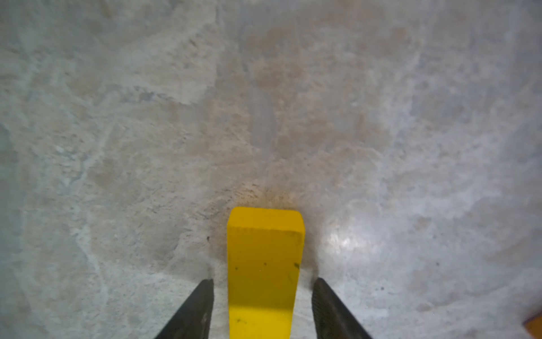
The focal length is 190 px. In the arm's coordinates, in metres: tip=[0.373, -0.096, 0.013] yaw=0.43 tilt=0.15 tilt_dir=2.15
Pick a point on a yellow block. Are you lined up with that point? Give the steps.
Yellow block: at (266, 233)
Where the gripper would land: (263, 285)
Error right in the picture ≈ 0.001 m
Error up in the picture ≈ 0.039 m
Picture right, in the arm's axes = (cos(yaw), sin(yaw)) = (cos(0.43), sin(0.43)) = (0.909, 0.417)
Picture up, in the arm's axes = (-sin(yaw), cos(yaw)) = (-0.417, 0.909)
Move = error right × picture right + error up × picture up = 0.001 × (0.909, 0.417) + 0.039 × (-0.417, 0.909) = (-0.015, 0.036) m
Goal = tip + move = (0.373, -0.096) + (-0.015, 0.036) = (0.358, -0.060) m
Distance to move = √((-0.015)² + 0.036²) = 0.039 m
Lined up (within 0.02 m)? 0.039 ≥ 0.02, so no
